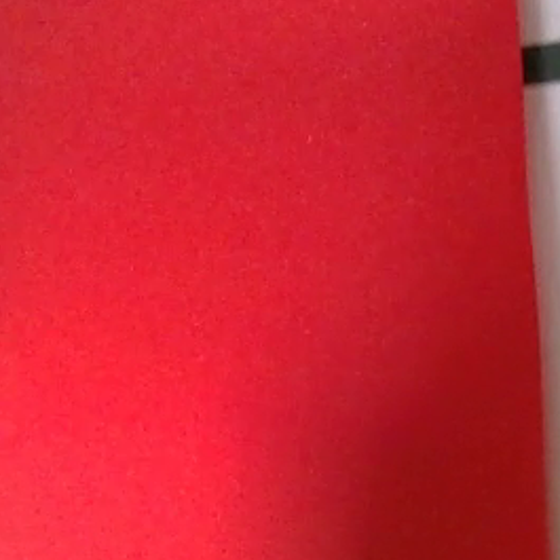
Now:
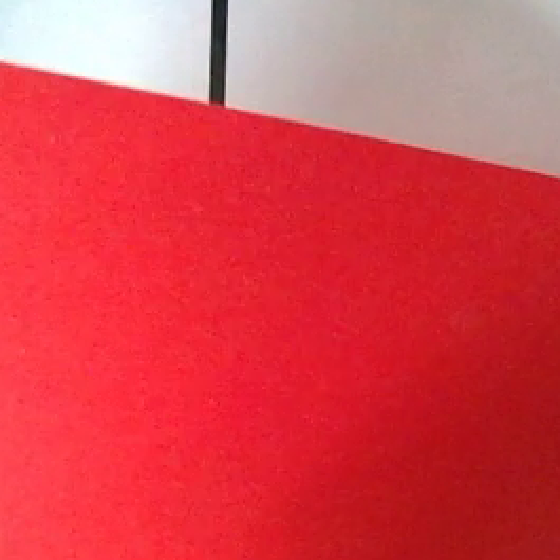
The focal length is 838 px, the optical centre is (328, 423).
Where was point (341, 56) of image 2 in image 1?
out of view
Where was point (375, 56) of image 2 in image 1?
out of view
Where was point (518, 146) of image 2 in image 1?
out of view
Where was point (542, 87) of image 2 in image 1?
out of view
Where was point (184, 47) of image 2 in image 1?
out of view
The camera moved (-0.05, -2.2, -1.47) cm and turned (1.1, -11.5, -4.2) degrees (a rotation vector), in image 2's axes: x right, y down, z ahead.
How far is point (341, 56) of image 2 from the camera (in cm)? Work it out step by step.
Match in image 1: out of view, so can't triangulate
Depth by eye ≈ 12.1 cm
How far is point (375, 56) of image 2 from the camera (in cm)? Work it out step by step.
Match in image 1: out of view, so can't triangulate
Depth by eye ≈ 11.7 cm
